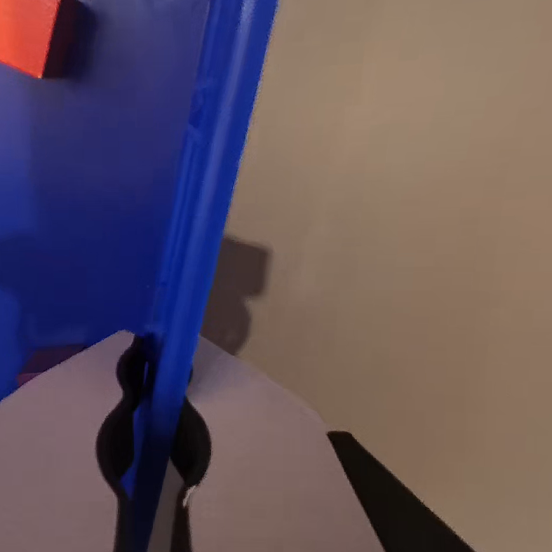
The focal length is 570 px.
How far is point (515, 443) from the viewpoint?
0.230 metres

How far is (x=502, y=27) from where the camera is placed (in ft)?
0.606

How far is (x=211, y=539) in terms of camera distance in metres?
0.070

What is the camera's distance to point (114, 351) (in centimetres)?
10.9

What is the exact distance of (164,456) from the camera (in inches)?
4.04

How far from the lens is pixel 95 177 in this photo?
0.590 feet

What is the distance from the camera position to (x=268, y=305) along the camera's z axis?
0.206m
